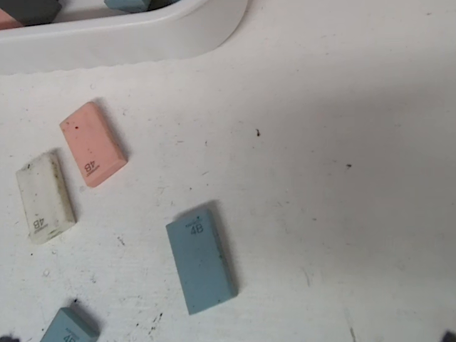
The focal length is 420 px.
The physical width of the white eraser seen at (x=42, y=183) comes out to 0.028 meters.
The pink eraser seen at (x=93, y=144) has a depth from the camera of 0.253 meters.
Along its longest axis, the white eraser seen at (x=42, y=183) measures 0.047 meters.
